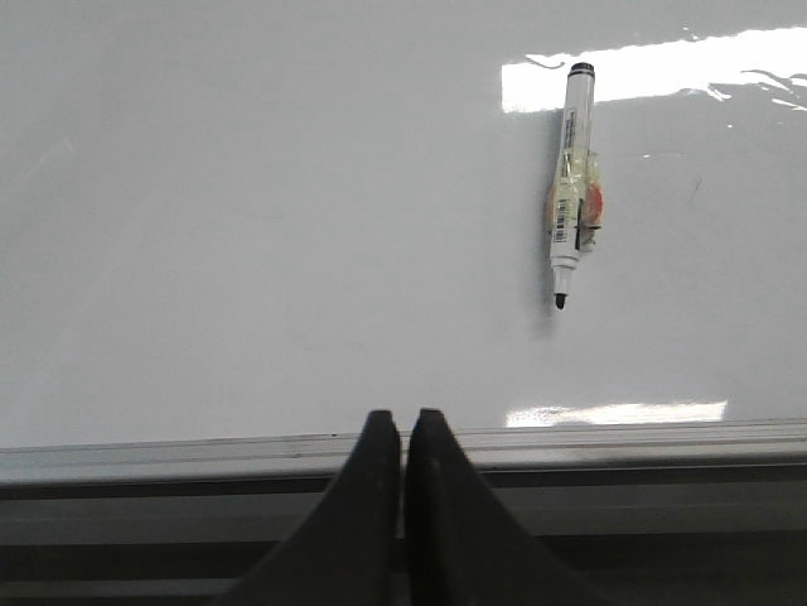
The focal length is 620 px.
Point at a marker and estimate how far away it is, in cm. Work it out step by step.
Position in the image: (575, 135)
Edges: (557, 307), (582, 63)
Size in the image = √((582 - 557)² + (307 - 63)²) = 245 px
Real size ≈ 13.6 cm
Distance from the camera = focal length · real size / size in the image = 620 · 13.6 / 245 = 34.4 cm
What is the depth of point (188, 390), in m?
0.338
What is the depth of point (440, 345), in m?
0.333
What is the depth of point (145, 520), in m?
0.340
